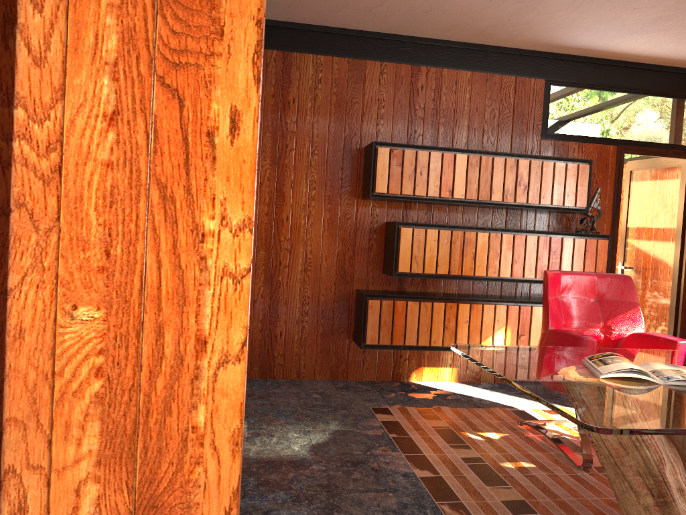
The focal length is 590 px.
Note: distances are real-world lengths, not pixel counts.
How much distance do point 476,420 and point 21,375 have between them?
319cm

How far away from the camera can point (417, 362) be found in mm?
4543

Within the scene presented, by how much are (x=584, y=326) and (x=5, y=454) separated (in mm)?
3320

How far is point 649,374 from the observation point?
2.22 meters

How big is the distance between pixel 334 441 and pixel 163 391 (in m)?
2.41

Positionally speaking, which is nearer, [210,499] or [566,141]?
[210,499]

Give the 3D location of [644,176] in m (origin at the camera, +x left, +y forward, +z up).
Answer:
(-2.70, 5.31, 0.73)

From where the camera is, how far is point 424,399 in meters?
4.07

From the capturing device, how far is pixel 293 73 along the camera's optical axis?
427 centimetres

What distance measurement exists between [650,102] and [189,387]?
16.2ft

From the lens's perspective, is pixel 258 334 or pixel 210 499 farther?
pixel 258 334

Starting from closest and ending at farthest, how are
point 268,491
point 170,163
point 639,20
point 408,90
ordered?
point 170,163 < point 268,491 < point 639,20 < point 408,90

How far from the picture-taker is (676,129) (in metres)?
4.82

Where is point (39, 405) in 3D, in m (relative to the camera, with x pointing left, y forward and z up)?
(0.43, 0.85, -0.21)

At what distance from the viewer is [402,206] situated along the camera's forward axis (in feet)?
14.6

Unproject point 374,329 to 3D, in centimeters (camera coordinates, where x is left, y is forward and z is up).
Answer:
(-22, 414, -50)

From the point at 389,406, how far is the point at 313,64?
246cm

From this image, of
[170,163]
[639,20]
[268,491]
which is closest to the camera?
[170,163]

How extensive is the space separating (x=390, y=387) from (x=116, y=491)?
11.7ft

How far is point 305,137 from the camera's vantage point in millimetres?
4314

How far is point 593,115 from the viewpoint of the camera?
4.69 metres

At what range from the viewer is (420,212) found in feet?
14.7

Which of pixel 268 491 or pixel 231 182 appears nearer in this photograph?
pixel 231 182
